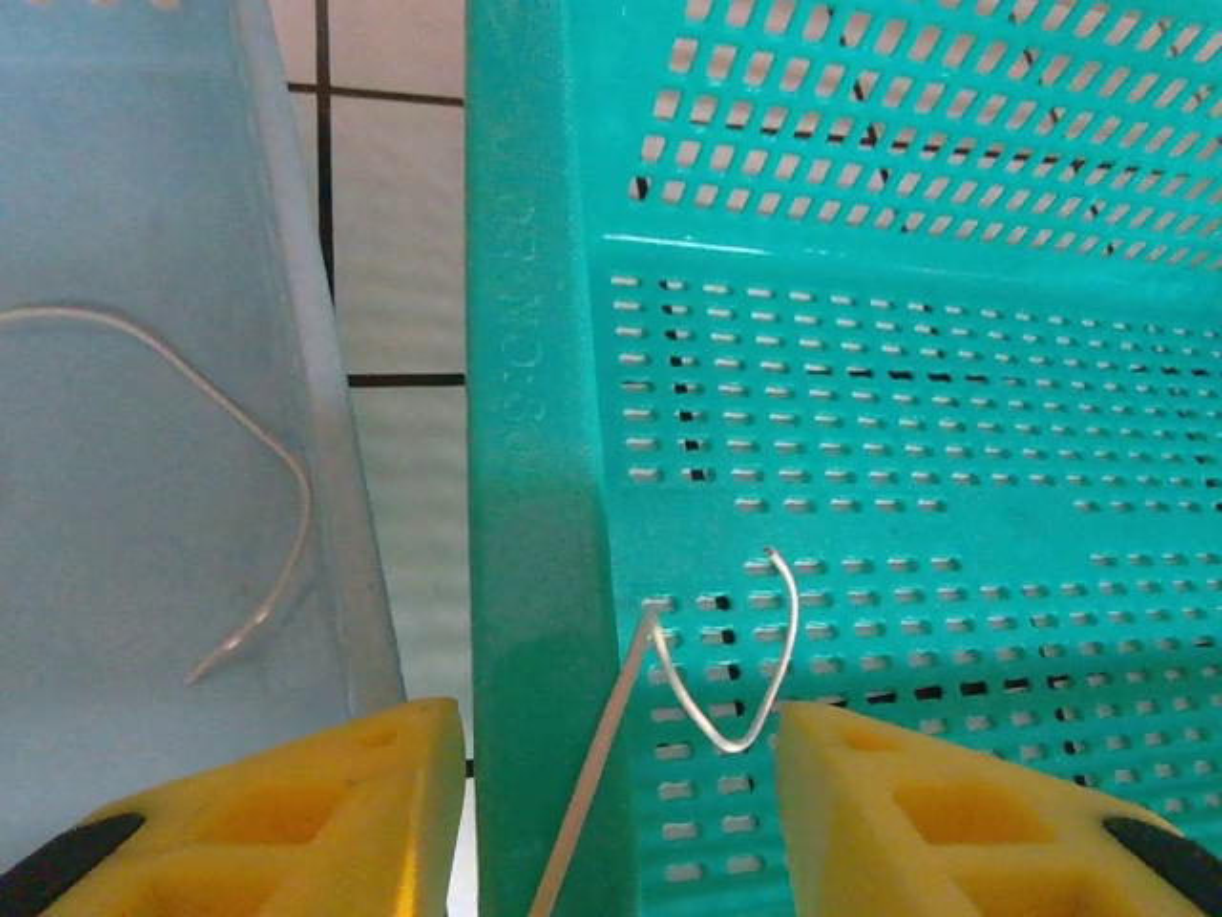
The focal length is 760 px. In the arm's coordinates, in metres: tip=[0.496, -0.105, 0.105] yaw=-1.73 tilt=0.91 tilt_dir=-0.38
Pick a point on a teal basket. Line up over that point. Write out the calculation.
Teal basket: at (846, 281)
Spot straight below the gripper: (618, 738)
Error right in the image ≈ 0.105 m
Error up in the image ≈ 0.153 m
Image right, in the arm's axes = (cos(yaw), sin(yaw)) = (cos(-1.73), sin(-1.73)) = (-0.159, -0.987)
Image up, in the arm's axes = (-sin(yaw), cos(yaw)) = (0.987, -0.159)
Move = error right × image right + error up × image up = 0.105 × (-0.159, -0.987) + 0.153 × (0.987, -0.159) = (0.134, -0.128) m
Goal = tip + move = (0.496, -0.105) + (0.134, -0.128) = (0.630, -0.233) m
Length of the move = √(0.134² + (-0.128)²) = 0.185 m
Lined up already (within 0.02 m)? 0.185 ≥ 0.02, so no
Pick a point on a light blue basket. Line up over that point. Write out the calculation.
Light blue basket: at (155, 205)
Spot straight below the gripper: (618, 738)
Error right in the image ≈ -0.103 m
Error up in the image ≈ 0.135 m
Image right, in the arm's axes = (cos(yaw), sin(yaw)) = (cos(-1.73), sin(-1.73)) = (-0.159, -0.987)
Image up, in the arm's axes = (-sin(yaw), cos(yaw)) = (0.987, -0.159)
Move = error right × image right + error up × image up = -0.103 × (-0.159, -0.987) + 0.135 × (0.987, -0.159) = (0.150, 0.080) m
Goal = tip + move = (0.496, -0.105) + (0.150, 0.080) = (0.646, -0.025) m
Length of the move = √(0.150² + 0.080²) = 0.170 m
Lined up already (within 0.02 m)? 0.170 ≥ 0.02, so no
